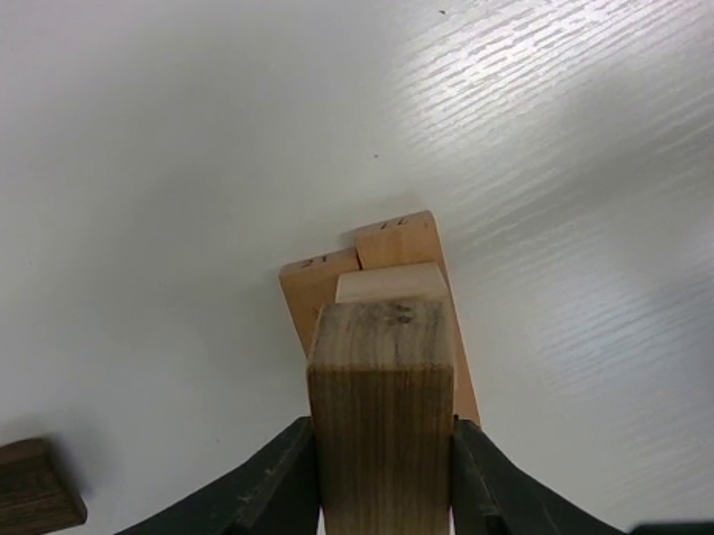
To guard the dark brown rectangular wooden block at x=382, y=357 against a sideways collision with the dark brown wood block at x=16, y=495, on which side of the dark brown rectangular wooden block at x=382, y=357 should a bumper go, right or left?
Left.
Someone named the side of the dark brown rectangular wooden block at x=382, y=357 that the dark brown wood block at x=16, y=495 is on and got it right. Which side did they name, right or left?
Left.
